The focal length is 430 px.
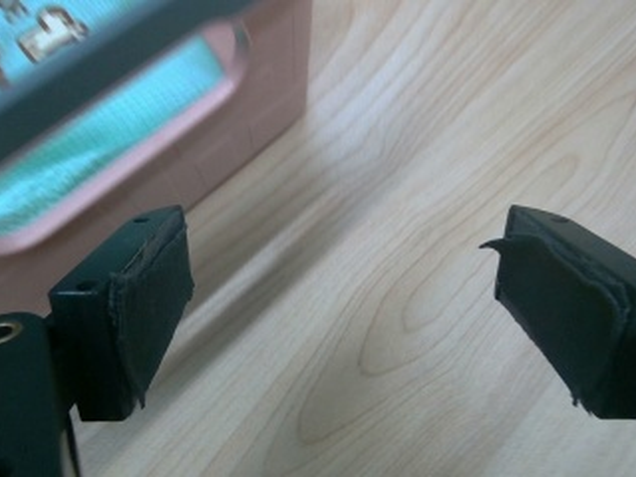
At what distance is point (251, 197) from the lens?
0.583 ft

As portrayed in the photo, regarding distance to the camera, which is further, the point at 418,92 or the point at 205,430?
the point at 418,92

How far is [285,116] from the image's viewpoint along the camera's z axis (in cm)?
17.7

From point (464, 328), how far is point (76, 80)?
140mm

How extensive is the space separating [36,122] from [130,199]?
0.171 feet

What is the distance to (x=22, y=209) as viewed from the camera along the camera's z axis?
139mm

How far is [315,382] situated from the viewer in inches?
5.94

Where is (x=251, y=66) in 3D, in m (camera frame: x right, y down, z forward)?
(-0.021, -0.054, 0.136)

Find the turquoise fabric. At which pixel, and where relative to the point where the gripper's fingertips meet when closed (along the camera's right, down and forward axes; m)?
[80, 150], offset (-0.089, -0.037, 0.030)

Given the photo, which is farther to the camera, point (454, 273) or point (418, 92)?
point (418, 92)

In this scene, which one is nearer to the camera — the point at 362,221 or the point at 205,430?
the point at 205,430

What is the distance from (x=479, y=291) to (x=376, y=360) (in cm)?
4.7

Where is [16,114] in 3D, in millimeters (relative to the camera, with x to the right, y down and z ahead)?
(-60, -25, 85)

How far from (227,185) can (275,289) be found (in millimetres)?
49

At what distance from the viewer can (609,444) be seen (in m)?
0.142

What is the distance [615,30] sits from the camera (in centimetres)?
20.9

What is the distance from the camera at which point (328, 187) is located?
17.8cm

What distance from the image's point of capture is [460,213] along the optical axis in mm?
173
